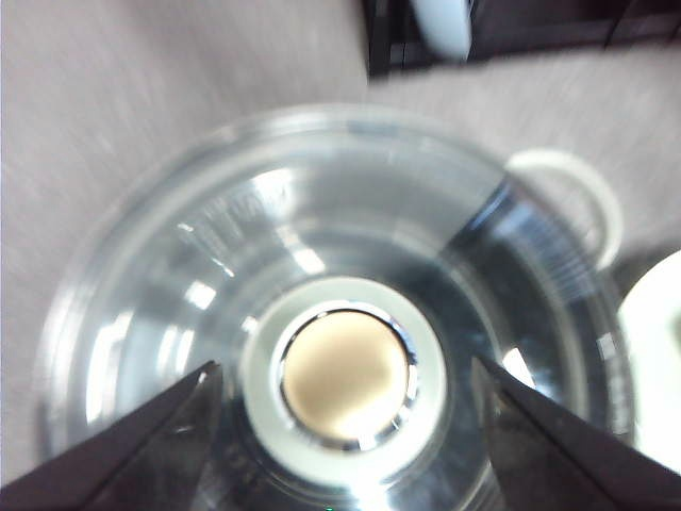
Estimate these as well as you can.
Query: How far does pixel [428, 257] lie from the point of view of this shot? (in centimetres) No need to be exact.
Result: 30 cm.
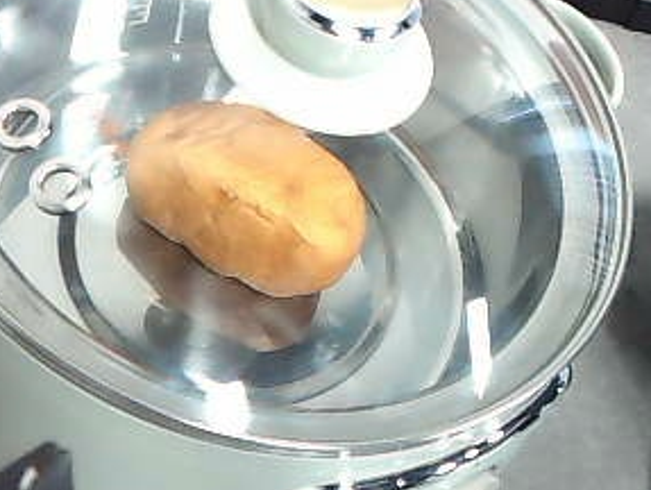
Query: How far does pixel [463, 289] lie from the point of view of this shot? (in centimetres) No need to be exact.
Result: 43 cm.
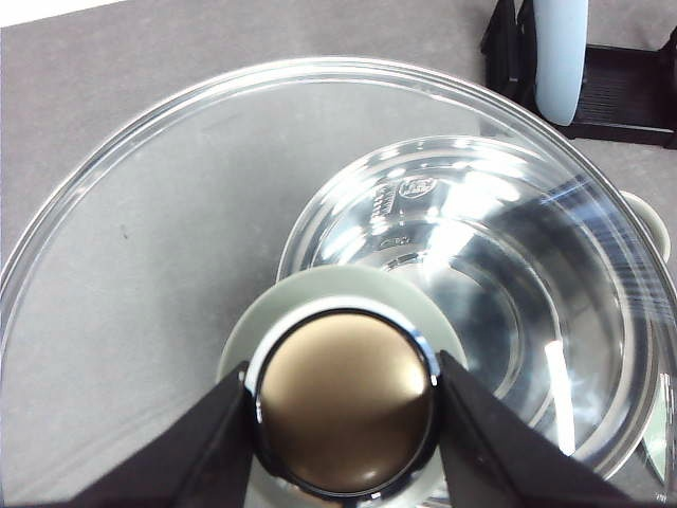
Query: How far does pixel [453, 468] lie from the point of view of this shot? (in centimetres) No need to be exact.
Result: 8 cm.
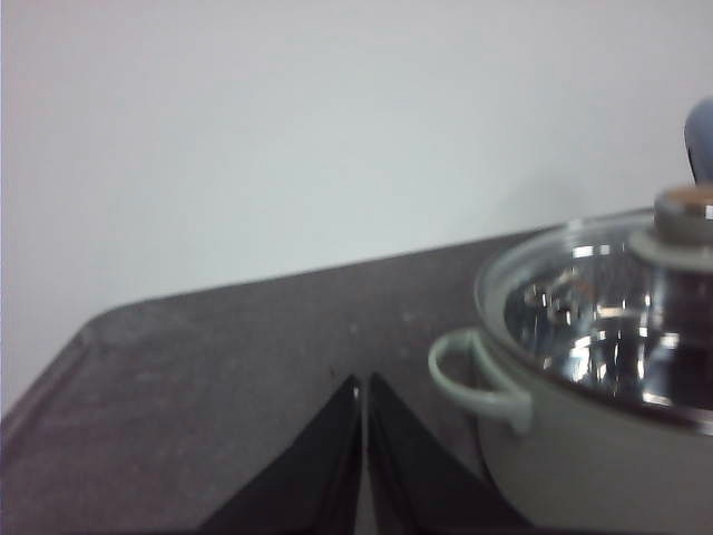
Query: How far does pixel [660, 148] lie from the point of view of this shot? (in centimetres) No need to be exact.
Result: 77 cm.
